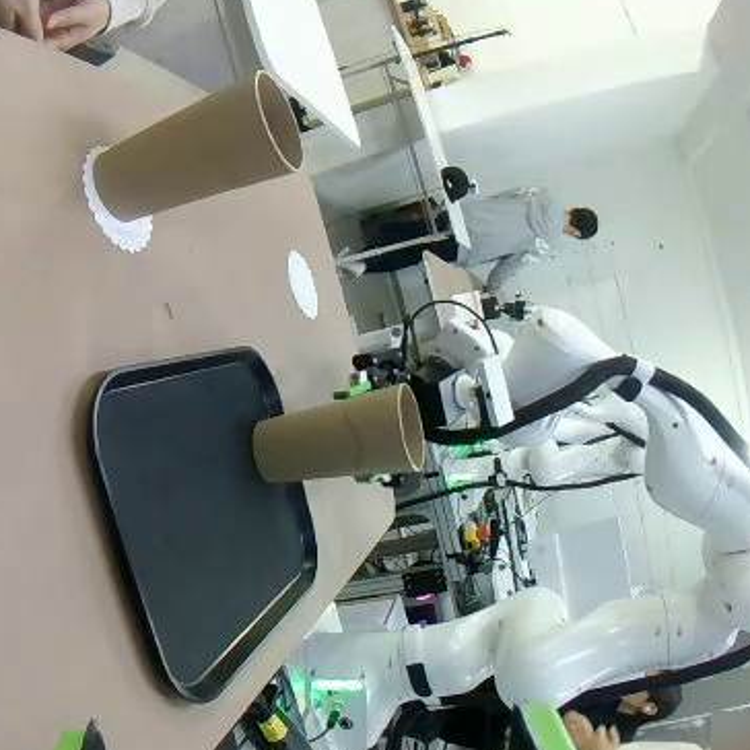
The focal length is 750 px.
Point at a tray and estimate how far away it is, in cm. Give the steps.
Location: (219, 544)
Edges: (167, 363), (245, 660)
Apparent span = sqrt((245 - 167)^2 + (660 - 363)^2) = 307 px
Physical span ≈ 26.1 cm
Depth = focal length * physical span / apparent span = 750 * 26.1 / 307 = 63.8 cm
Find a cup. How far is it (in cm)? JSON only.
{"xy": [237, 139], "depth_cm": 51.7}
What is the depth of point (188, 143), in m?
0.53
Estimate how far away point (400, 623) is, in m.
2.47
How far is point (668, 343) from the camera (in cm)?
472.7
